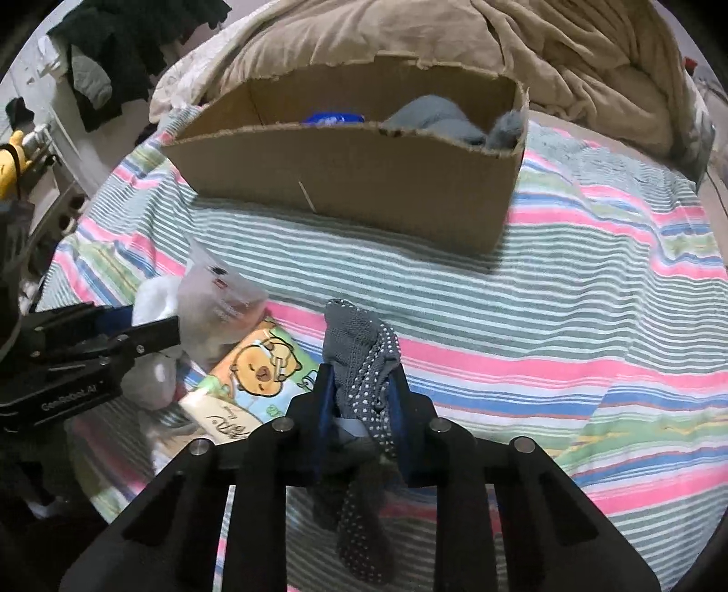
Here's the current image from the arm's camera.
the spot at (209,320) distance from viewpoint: 122mm
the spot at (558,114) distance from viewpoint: 281mm
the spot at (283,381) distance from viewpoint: 123mm
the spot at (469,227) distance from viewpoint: 124mm
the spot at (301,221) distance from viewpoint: 169mm
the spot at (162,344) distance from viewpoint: 133mm
